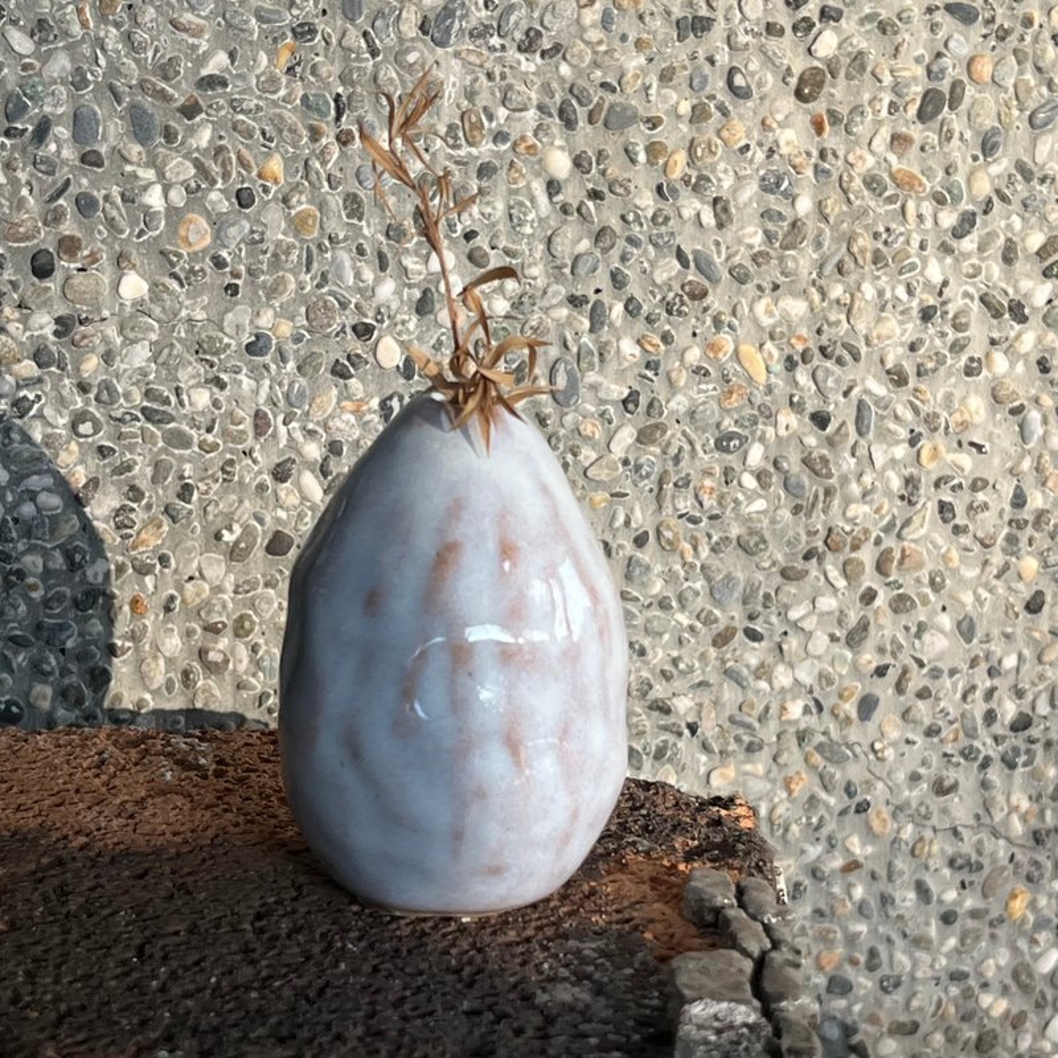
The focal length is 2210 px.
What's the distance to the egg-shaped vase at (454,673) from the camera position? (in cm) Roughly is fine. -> 51 cm
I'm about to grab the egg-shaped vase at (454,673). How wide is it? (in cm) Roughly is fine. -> 8 cm
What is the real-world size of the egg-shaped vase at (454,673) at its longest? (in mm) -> 117 mm
